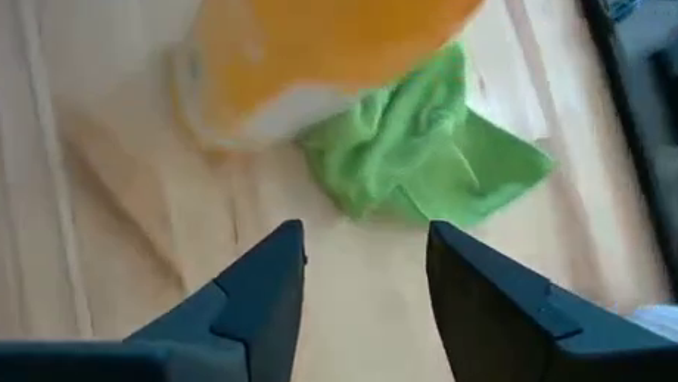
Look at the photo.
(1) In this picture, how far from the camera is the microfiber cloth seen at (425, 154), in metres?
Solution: 0.311 metres
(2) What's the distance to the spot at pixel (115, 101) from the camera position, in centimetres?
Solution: 25.2 centimetres
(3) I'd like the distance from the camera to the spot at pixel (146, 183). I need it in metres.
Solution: 0.254 metres
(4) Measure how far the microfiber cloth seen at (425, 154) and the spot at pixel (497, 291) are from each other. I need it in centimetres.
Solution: 24.4 centimetres
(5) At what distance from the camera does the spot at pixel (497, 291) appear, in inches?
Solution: 2.9 inches
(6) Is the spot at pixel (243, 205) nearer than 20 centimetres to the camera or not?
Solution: no
